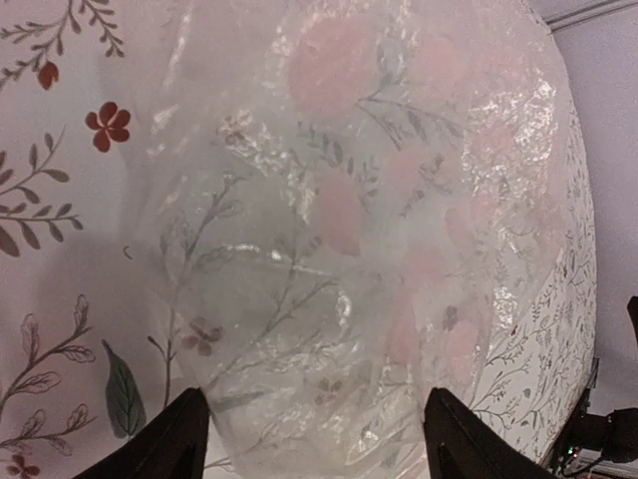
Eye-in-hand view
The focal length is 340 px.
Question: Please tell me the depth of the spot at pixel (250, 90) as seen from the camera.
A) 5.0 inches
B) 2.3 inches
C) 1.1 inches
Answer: A

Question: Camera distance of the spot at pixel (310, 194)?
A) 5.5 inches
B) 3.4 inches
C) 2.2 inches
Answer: A

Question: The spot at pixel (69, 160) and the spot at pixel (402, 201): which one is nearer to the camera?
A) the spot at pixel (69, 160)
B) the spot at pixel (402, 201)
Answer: A

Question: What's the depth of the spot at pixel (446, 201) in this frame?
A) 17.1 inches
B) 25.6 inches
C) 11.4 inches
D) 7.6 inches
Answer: D

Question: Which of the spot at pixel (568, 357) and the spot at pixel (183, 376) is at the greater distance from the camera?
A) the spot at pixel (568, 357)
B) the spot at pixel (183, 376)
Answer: A

